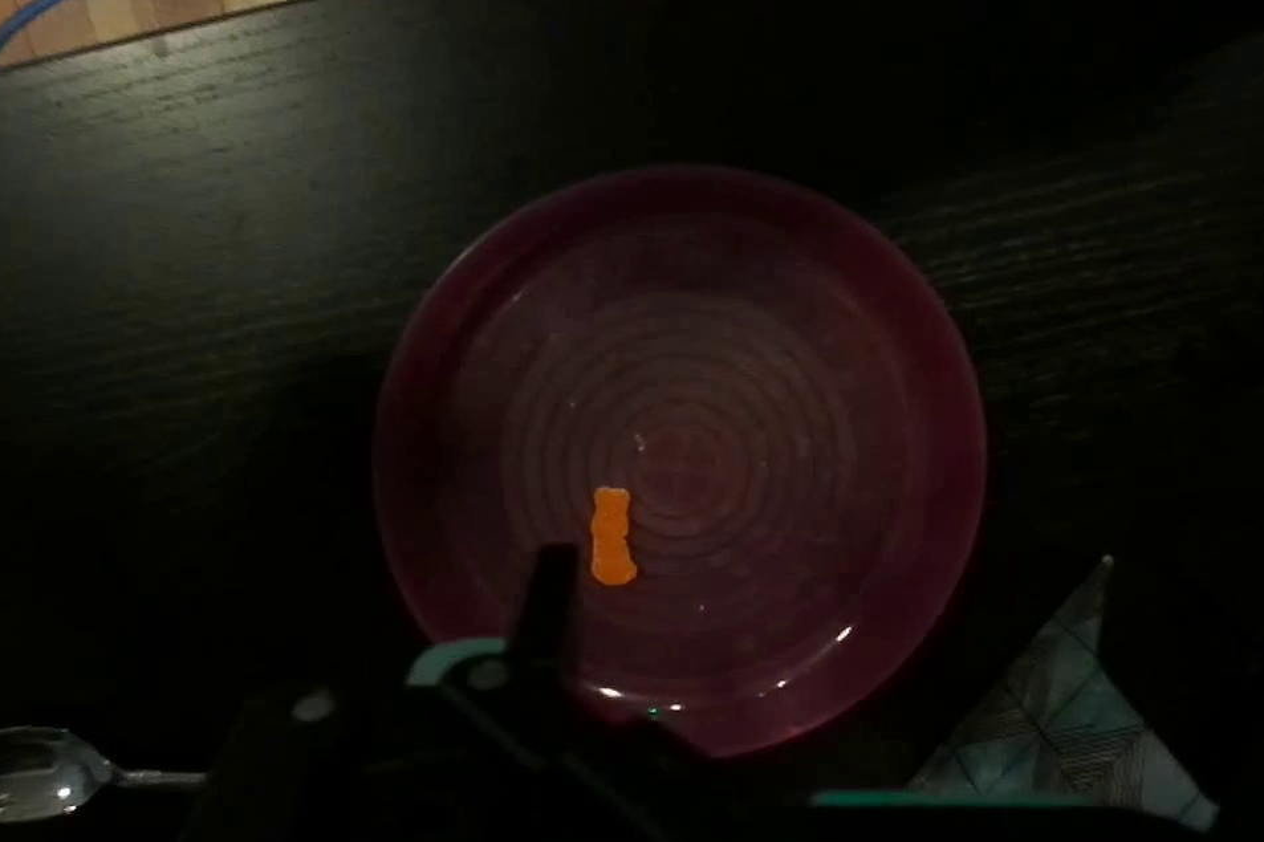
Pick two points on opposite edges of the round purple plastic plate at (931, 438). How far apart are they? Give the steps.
Actual size ≈ 18.3 cm
Edges: (407, 323), (966, 565)
Size in pixels = √((966 - 407)² + (565 - 323)²) = 609 px
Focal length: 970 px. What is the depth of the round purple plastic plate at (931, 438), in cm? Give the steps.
Distance = focal length × actual size / size in pixels = 970 × 18.3 / 609 = 29.1 cm
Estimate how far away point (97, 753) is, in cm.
32.5
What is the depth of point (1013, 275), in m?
0.301
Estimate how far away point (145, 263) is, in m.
0.293
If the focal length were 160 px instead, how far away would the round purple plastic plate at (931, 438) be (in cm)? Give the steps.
Distance = focal length × actual size / size in pixels = 160 × 18.3 / 609 = 4.8 cm
